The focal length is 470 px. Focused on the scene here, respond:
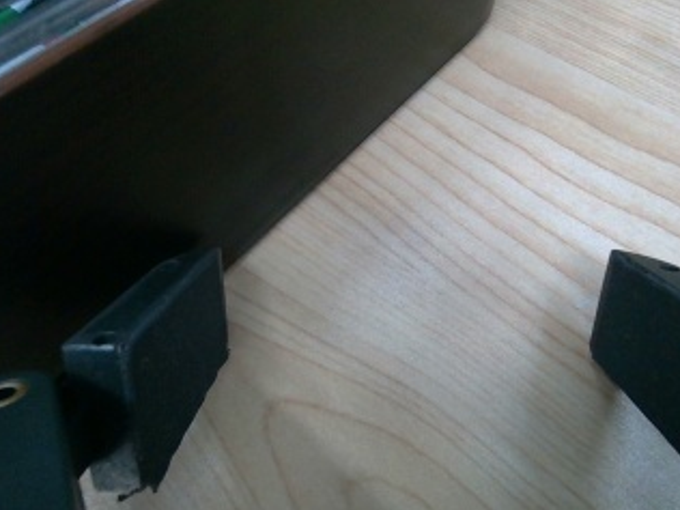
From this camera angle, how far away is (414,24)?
111mm

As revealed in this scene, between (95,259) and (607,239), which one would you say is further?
(607,239)

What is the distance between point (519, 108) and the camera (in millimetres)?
131

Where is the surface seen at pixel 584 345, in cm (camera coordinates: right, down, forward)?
(5.3, 2.0, 9.8)

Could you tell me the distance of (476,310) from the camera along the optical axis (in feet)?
0.340

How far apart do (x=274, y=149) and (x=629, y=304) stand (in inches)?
2.82

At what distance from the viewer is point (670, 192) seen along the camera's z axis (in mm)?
115

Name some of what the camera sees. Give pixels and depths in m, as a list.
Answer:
- dark tin wall (177, 128): 0.072 m

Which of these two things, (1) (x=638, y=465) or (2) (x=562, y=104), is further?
(2) (x=562, y=104)

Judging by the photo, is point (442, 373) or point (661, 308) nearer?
point (661, 308)

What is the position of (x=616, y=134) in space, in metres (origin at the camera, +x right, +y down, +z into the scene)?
(0.077, -0.033, 0.125)

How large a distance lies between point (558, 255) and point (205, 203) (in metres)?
0.080

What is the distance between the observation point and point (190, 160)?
0.078 metres

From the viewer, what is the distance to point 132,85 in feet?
0.203

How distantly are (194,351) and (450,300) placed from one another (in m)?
0.057

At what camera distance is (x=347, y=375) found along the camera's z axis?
9.8cm

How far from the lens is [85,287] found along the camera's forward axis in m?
0.076

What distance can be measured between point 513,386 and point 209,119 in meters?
0.077
